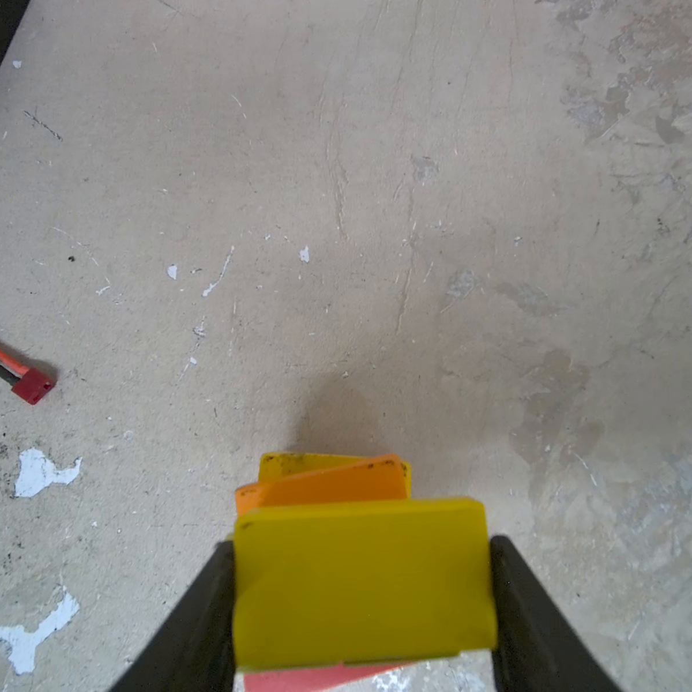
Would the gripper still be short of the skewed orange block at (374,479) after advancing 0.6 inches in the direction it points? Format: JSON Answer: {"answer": true}
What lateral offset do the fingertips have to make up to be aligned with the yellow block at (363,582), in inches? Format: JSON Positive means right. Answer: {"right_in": 0.1}
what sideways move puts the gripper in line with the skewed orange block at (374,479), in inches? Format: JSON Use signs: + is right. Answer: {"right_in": 0.3}
